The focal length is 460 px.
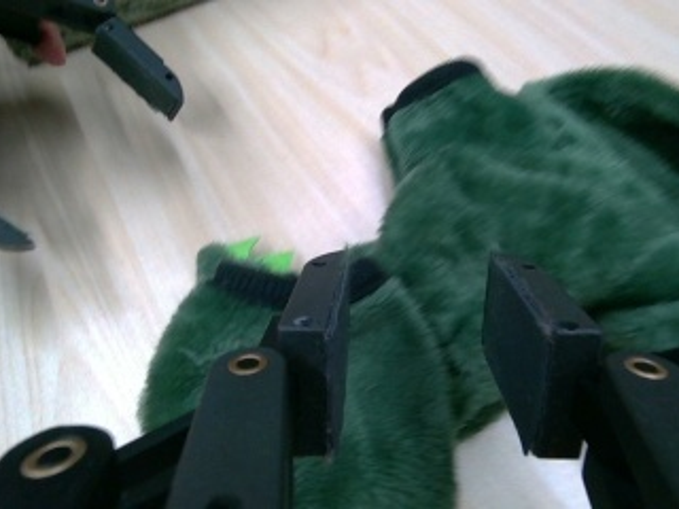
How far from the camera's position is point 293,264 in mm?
190

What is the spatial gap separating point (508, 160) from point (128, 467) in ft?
0.454

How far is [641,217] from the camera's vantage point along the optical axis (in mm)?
120

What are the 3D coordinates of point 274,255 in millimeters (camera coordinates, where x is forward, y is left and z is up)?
(192, 26, 0)

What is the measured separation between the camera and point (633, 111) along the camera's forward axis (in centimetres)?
18.0

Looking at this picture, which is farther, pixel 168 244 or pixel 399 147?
pixel 168 244

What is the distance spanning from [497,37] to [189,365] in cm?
23.4

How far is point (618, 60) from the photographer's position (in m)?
0.231

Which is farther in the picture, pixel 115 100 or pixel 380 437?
pixel 115 100

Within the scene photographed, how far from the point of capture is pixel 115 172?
0.753 ft

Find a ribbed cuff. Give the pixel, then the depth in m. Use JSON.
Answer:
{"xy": [433, 81], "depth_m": 0.186}

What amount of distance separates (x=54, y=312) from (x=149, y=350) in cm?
4.7

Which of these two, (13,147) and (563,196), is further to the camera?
(13,147)

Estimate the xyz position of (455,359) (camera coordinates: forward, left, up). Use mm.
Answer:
(122, -31, -28)

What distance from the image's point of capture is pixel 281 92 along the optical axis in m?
0.245

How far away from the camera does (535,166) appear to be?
0.149 m

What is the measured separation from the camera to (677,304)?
11.0 cm

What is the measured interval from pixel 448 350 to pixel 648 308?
53 mm
